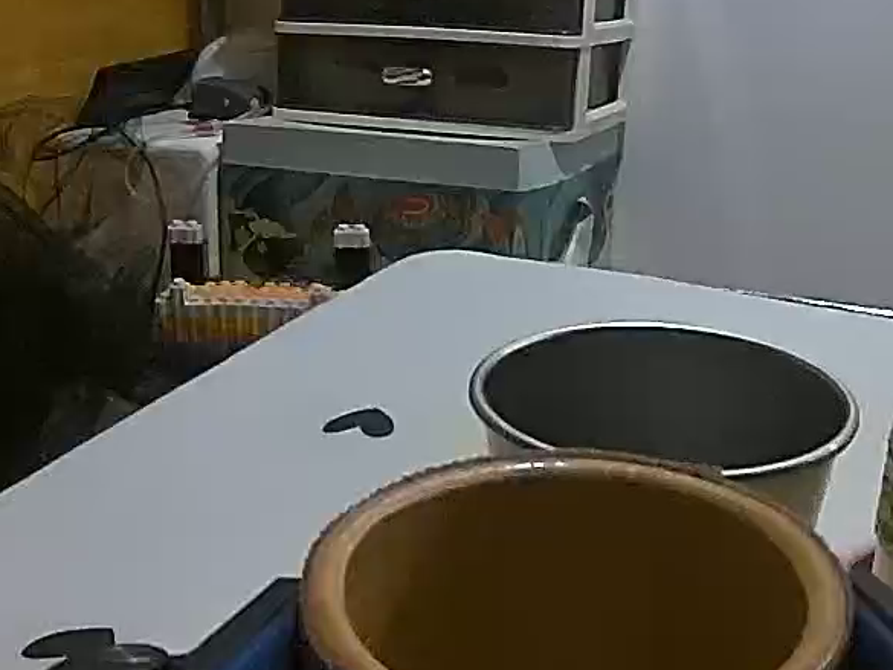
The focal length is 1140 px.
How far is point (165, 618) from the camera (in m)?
0.320
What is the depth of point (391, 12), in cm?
105.4
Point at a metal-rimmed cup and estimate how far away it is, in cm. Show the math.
Pixel: (709, 400)
Opposite edges: (481, 364), (847, 445)
Apparent size = √((847 − 481)² + (445 − 364)²) = 375 px
Real size ≈ 8.3 cm
Distance from the camera = focal length × real size / apparent size = 1140 × 8.3 / 375 = 25.2 cm
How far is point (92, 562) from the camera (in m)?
0.345
